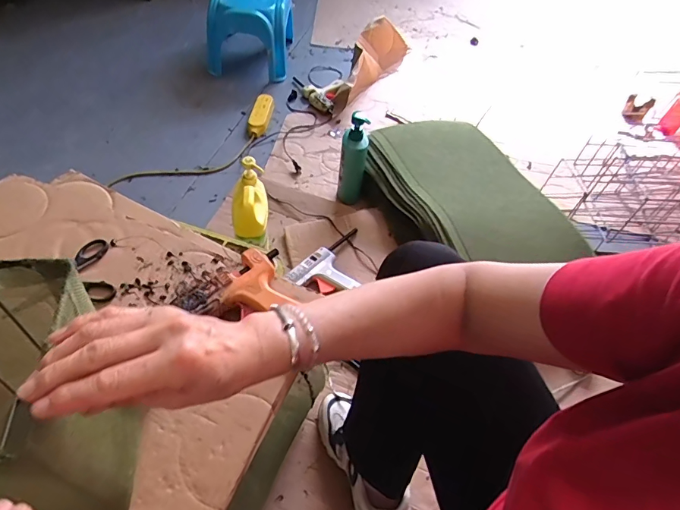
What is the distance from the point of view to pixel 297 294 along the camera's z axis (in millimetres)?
604

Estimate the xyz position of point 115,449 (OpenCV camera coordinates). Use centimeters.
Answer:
(-20.2, 17.5, 37.2)

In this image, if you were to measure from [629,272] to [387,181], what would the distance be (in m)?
0.84

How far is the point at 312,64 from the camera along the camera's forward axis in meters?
1.58

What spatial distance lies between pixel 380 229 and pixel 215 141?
591mm

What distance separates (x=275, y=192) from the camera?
1.15 meters

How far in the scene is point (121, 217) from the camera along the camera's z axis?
2.085 ft

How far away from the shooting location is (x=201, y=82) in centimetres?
136.5

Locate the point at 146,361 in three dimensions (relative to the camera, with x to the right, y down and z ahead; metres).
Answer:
(-0.113, 0.062, 0.242)

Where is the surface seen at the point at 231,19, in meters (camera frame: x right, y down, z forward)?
(-0.361, -0.779, 1.393)

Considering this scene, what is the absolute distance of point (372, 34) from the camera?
1491 millimetres

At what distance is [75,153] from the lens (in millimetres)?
1185

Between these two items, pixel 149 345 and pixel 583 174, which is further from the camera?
pixel 583 174

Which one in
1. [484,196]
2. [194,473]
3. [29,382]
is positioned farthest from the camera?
[484,196]

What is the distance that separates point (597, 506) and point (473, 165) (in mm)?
911

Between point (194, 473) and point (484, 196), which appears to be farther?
point (484, 196)

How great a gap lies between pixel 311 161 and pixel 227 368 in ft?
3.45

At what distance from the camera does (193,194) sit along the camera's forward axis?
1.14 m

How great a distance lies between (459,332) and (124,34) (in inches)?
71.05

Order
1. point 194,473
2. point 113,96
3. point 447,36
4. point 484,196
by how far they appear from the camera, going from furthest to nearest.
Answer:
1. point 447,36
2. point 113,96
3. point 484,196
4. point 194,473

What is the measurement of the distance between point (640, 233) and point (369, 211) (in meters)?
0.72

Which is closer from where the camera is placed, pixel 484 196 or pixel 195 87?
pixel 484 196

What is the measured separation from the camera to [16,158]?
1.15 metres
